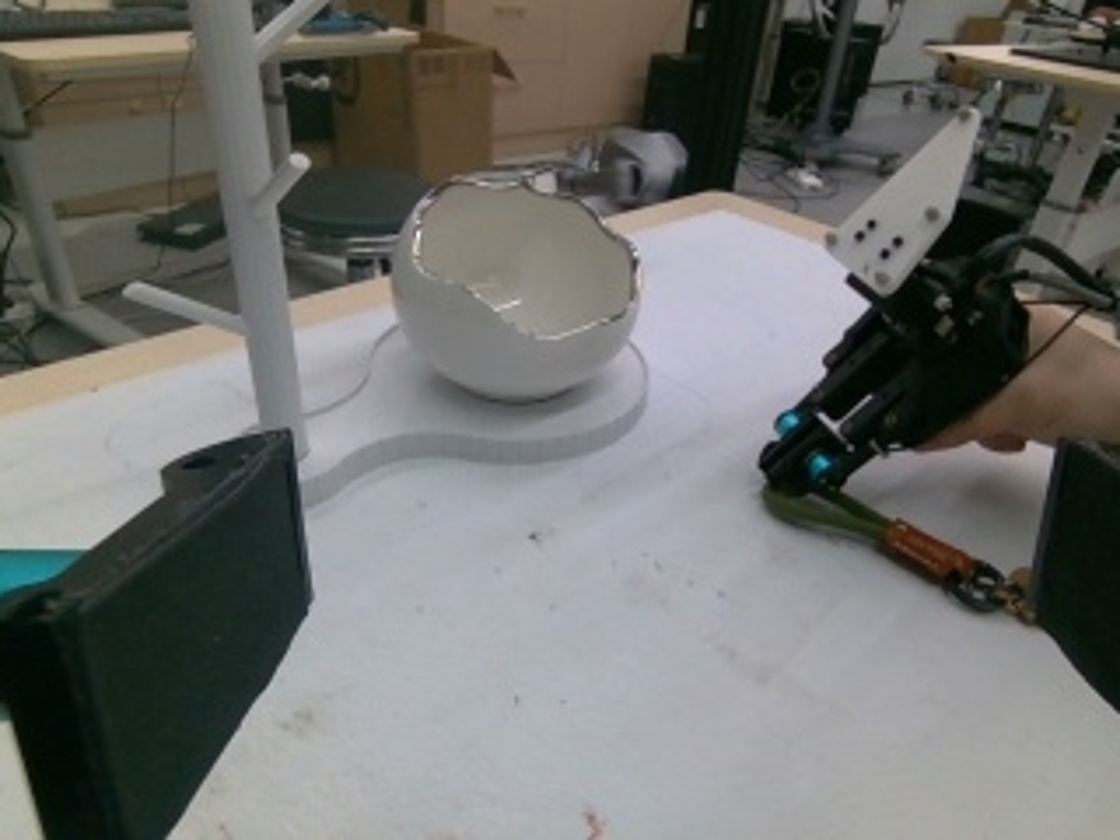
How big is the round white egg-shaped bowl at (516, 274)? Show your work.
Physical size ≈ 12.8 cm
Opposite edges: (393, 254), (630, 328)
Apparent size = √((630 - 393)² + (328 - 254)²) = 248 px
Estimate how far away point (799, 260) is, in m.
0.70
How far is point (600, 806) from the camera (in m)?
0.25
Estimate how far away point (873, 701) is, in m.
0.30
